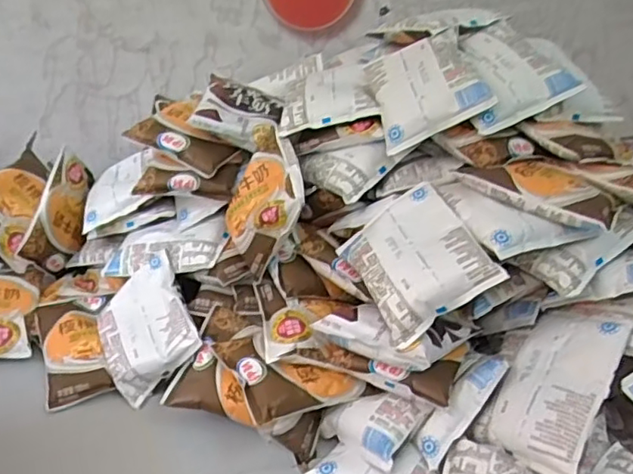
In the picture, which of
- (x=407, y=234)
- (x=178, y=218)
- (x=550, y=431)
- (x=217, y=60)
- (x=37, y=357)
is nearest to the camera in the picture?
(x=550, y=431)

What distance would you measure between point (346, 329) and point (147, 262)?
22.6cm

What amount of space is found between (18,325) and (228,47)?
1.264 ft

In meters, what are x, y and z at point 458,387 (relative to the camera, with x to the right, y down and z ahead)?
(0.109, 0.115, 0.460)

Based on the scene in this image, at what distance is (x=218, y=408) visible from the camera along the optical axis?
0.47 meters

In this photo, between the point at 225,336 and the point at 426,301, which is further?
the point at 225,336

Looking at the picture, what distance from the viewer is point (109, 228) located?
616mm

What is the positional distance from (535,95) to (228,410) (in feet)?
1.19

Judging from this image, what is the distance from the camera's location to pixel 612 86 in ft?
2.91

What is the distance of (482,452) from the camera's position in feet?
1.40

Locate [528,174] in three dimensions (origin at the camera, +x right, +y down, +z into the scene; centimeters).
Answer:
(16.7, -5.0, 47.4)

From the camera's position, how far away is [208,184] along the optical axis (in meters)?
0.57

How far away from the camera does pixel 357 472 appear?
17.29 inches

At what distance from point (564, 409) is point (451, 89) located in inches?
10.42

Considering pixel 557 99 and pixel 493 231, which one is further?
pixel 557 99

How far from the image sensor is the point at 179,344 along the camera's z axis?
50.0cm

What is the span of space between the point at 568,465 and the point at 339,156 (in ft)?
1.01

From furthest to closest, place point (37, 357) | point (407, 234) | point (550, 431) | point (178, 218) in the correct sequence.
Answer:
point (178, 218), point (37, 357), point (407, 234), point (550, 431)

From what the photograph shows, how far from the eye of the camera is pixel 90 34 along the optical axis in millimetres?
673

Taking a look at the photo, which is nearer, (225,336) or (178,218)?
(225,336)

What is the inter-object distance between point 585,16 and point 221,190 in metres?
0.60

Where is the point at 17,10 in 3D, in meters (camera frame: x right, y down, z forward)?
(-0.319, -0.241, 0.641)

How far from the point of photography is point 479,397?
1.473ft
